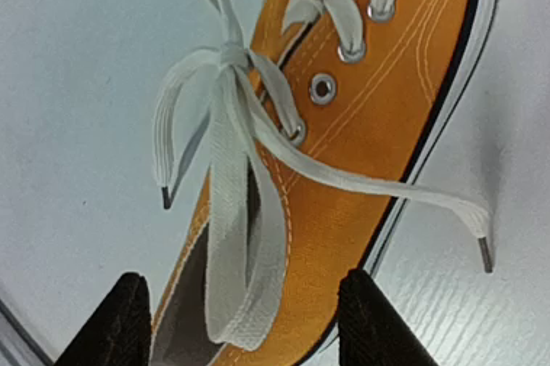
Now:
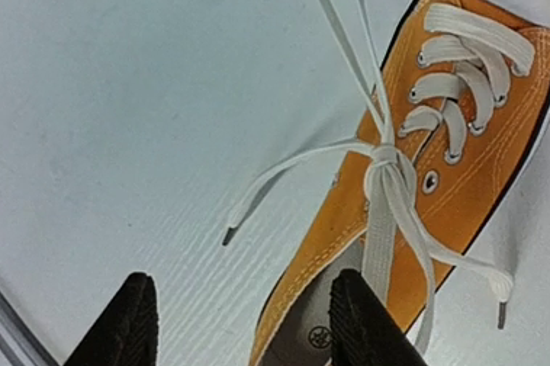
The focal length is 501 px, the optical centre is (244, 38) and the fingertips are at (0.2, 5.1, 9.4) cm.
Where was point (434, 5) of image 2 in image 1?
out of view
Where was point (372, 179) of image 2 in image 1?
[213, 88]
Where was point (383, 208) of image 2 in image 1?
[225, 121]
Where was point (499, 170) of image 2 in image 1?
[427, 63]
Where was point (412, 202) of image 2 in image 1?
[286, 114]
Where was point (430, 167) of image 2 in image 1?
[315, 69]
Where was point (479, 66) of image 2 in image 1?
out of view
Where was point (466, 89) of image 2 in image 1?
out of view
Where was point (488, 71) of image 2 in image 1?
out of view
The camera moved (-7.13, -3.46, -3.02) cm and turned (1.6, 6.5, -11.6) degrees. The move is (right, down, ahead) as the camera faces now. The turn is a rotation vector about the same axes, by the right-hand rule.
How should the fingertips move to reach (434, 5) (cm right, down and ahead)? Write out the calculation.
Match in image 1: out of view, so can't triangulate
Estimated depth ≈ 20.8 cm
Right of the camera ≈ 8.3 cm
Down from the camera ≈ -1.5 cm
From the fingertips = (right, down, depth) - fingertips = (8.3, -1.5, 20.8) - (0.2, 5.1, 9.4) = (8.1, -6.6, 11.4) cm
Between the fingers? no
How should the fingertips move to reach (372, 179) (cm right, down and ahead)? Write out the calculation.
Match in image 1: (213, 88)
Lens distortion: small
With the camera's turn undone = (213, 88) rotated by (-1.6, -6.5, 11.6) degrees = (144, 90)
Shift in x = 144 - 372 = -228 px
Pixels from centre = 144 - 244 = -100 px
Depth = (focal length · move right - pixels from centre · move ahead) / shift = (501 · (-7.13) - (-100) · (-3.02)) / (-228) = (-3572.13 - 302) / (-228) = -3874.13 / (-228) = 17.0 cm
Right of the camera ≈ 4.6 cm
Down from the camera ≈ 5.0 cm
From the fingertips = (right, down, depth) - fingertips = (4.6, 5.0, 17.0) - (0.2, 5.1, 9.4) = (4.4, -0.1, 7.6) cm
Between the fingers? no
